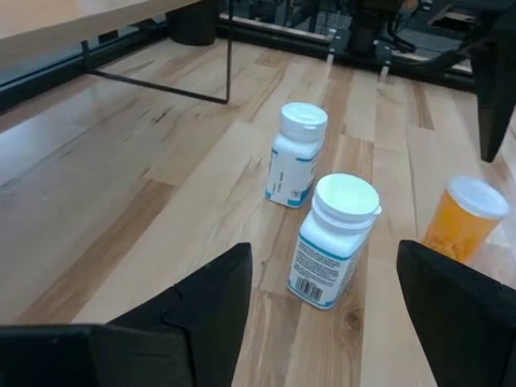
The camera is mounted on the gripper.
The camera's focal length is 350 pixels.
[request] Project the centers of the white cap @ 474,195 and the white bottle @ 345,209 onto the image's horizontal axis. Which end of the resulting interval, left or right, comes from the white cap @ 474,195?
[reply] right
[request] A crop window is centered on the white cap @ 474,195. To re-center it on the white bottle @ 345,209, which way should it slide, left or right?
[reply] left
